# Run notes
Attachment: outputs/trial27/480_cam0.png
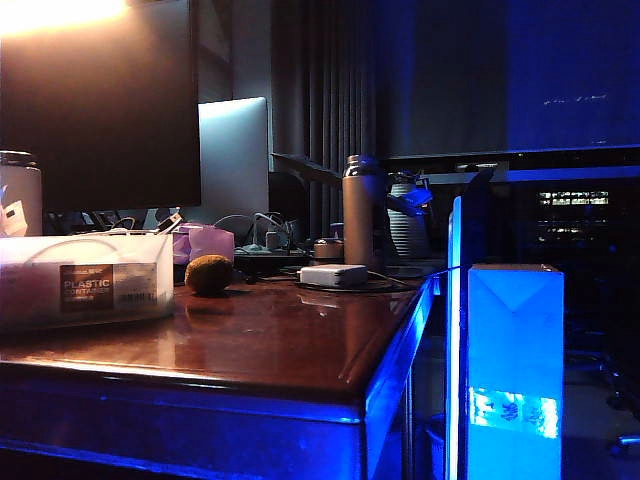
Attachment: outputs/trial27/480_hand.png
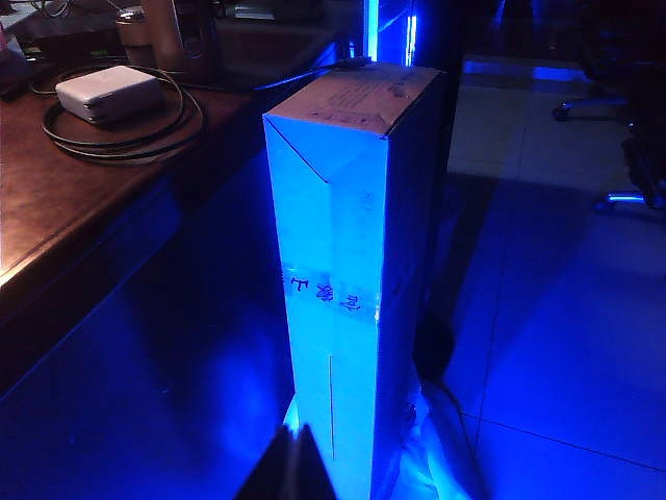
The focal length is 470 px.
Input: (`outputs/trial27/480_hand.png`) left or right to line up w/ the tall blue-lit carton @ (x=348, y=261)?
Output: Right.
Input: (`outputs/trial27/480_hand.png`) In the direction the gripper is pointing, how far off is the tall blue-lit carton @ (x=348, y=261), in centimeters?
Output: 31.4 cm.
